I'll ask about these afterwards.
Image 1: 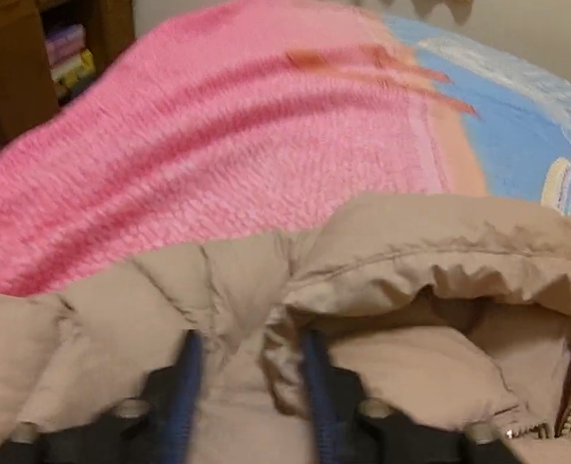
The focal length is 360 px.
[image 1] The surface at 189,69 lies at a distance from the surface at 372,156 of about 24.9 cm.
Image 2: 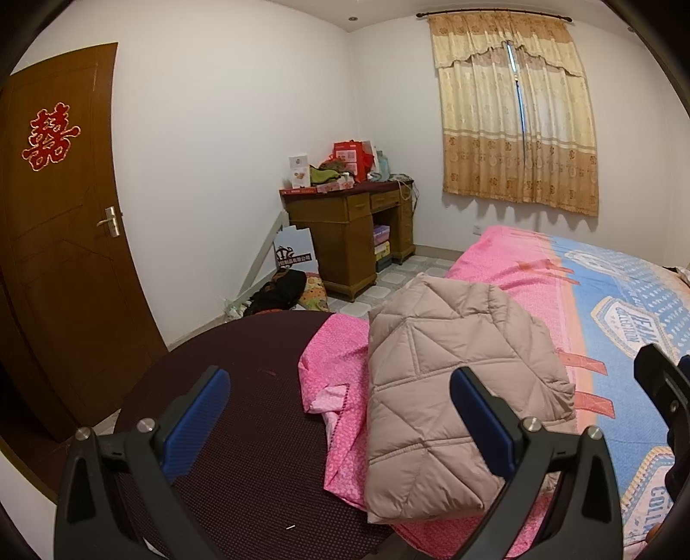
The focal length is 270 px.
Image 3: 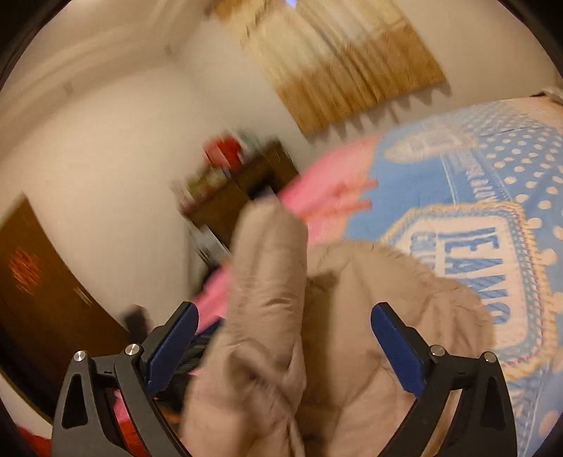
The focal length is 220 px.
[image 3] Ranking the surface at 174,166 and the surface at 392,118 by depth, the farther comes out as the surface at 174,166.
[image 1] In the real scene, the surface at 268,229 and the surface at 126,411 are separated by 16.0 cm, point to point.
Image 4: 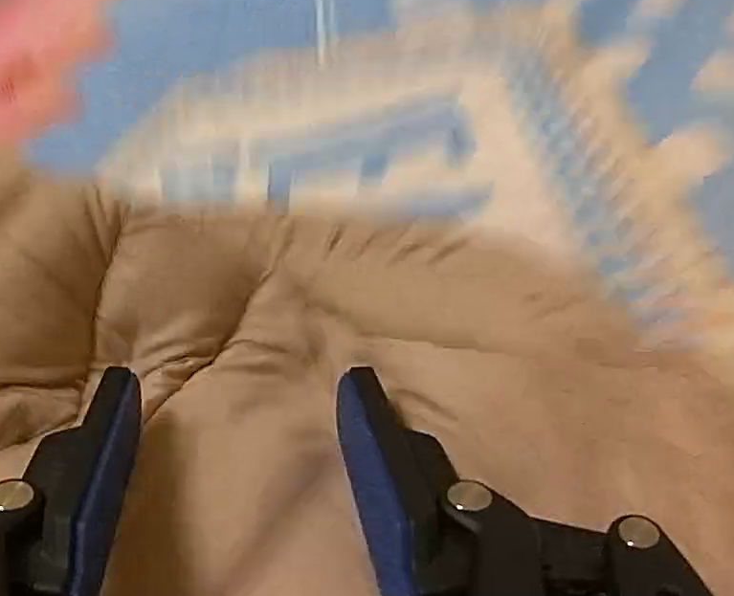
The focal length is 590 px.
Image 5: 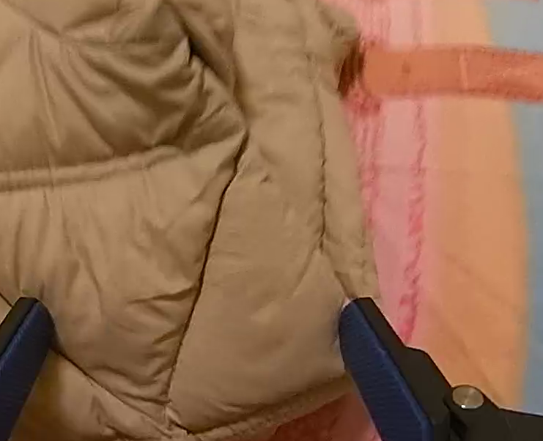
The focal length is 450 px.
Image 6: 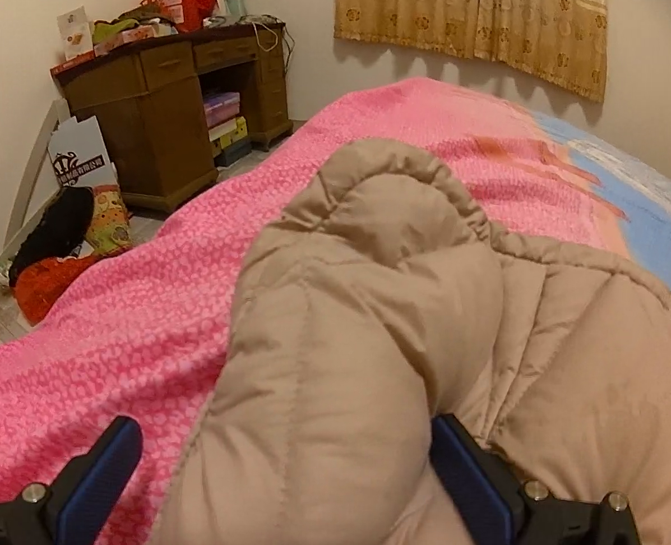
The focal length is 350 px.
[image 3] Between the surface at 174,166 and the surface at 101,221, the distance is 92.2 cm.
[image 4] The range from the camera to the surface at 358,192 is 26.2 cm.
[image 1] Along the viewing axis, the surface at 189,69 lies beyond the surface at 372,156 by 8.9 cm.
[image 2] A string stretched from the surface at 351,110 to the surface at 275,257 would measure 171.9 cm.
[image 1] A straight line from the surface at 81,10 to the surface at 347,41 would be 154.0 cm long.
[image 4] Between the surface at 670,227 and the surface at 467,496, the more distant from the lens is the surface at 670,227.
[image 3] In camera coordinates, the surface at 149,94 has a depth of 164.5 cm.
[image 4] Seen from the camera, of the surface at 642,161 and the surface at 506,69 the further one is the surface at 506,69.
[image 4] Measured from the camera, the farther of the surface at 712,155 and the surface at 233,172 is the surface at 233,172.
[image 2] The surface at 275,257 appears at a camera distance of 196.3 cm.
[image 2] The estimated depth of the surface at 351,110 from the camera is 221.9 cm.
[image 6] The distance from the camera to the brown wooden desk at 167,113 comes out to 112.2 cm.
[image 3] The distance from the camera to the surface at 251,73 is 172.3 cm.
